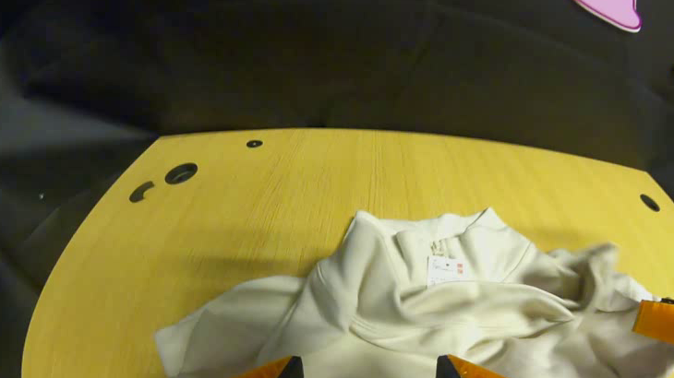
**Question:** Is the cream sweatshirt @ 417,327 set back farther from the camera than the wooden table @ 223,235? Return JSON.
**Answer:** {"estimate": false}

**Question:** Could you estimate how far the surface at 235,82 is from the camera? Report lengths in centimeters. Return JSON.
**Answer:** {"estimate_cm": 40}

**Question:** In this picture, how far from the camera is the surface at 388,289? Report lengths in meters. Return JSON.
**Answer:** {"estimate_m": 0.22}

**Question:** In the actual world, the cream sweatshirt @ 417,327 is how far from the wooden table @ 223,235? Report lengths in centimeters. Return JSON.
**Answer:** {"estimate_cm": 24}

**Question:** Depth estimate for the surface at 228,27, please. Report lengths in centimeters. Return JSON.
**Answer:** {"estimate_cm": 30}

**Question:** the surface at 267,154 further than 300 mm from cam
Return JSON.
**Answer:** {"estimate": true}

